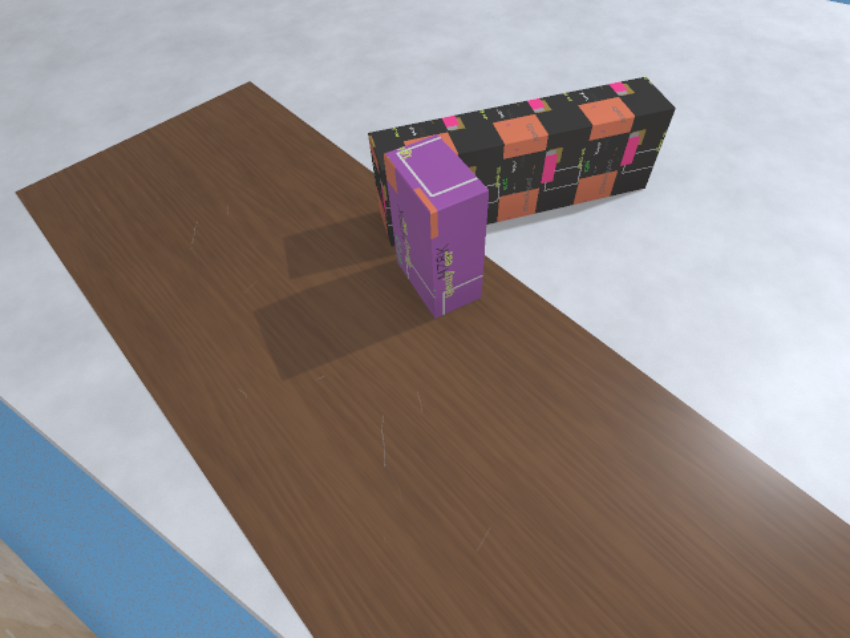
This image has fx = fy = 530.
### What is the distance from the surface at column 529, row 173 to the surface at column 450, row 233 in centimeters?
11.9 cm

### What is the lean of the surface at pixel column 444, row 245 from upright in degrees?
0 deg

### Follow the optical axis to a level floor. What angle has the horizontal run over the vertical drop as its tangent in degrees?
35 deg

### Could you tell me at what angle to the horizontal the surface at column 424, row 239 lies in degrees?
90 deg

